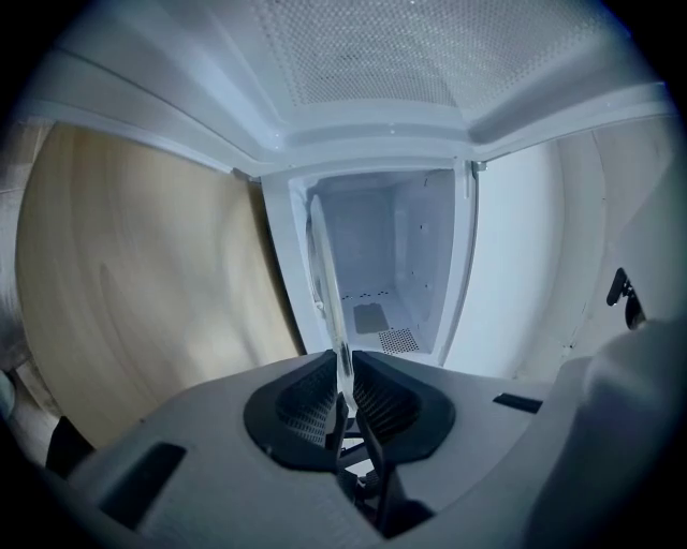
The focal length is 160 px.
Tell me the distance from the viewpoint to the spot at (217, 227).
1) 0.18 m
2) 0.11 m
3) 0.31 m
2

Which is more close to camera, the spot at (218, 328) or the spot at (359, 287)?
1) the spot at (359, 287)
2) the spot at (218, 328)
2

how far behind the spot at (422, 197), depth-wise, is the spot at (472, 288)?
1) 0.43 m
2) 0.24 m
2

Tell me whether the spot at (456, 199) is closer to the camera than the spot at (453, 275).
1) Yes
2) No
1

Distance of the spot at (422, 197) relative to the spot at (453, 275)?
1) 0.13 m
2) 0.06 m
1

